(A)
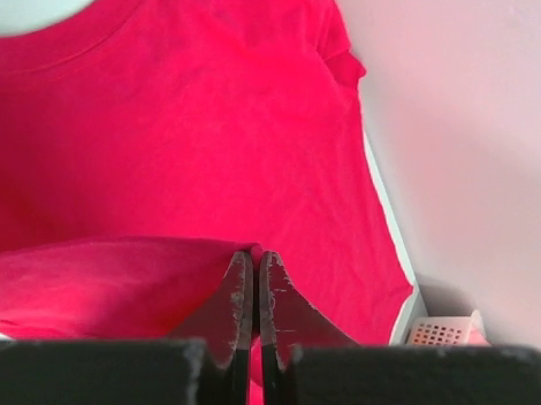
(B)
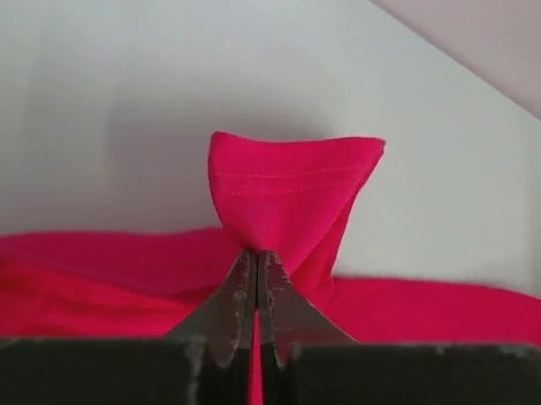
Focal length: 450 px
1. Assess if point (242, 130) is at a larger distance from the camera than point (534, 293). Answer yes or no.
no
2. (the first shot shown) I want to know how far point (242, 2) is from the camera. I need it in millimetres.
roughly 360 mm
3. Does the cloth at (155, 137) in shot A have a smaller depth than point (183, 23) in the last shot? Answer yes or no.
no
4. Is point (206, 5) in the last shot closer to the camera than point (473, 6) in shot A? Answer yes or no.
yes
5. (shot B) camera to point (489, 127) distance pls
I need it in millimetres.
roughly 453 mm
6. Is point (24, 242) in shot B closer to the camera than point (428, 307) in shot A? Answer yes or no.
yes
